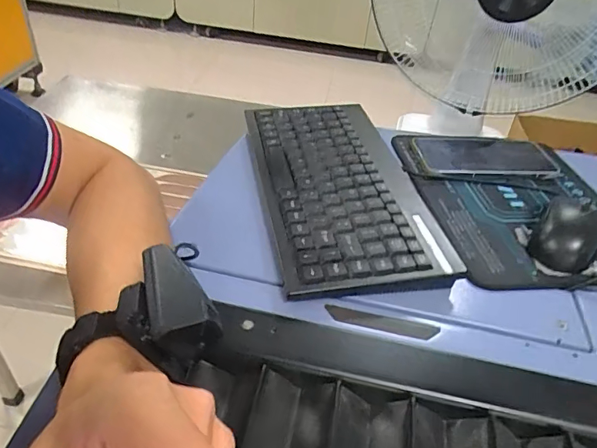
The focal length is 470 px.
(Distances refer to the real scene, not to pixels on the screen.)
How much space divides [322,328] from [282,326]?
0.029 metres

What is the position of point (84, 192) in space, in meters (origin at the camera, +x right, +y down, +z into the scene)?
(-0.156, -0.023, 0.341)

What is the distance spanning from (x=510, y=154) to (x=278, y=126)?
0.269 metres

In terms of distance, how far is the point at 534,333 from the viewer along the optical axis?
0.363 meters

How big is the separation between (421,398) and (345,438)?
0.195 ft

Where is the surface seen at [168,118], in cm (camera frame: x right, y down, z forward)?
(-30.4, -24.4, 108.9)

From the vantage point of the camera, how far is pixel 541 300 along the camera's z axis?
38.8 centimetres

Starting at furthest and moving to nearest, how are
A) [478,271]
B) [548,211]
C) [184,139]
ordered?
[184,139] > [548,211] > [478,271]

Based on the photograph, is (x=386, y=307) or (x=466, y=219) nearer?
(x=386, y=307)

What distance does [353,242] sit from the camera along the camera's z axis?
386 mm

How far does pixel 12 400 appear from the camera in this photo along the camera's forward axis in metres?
1.198

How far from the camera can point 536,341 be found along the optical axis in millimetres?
359

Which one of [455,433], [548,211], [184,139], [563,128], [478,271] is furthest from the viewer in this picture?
[563,128]

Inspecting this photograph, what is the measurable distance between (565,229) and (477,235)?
0.076 m

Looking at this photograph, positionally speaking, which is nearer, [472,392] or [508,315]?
[472,392]

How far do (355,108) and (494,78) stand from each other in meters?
0.448

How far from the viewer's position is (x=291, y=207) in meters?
0.419

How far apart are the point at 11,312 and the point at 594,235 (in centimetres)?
126.6

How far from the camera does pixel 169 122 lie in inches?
42.62

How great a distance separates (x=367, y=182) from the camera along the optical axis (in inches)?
17.83

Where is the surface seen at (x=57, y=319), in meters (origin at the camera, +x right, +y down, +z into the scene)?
(-0.611, 0.243, 1.186)

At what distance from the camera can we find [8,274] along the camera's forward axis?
897 millimetres
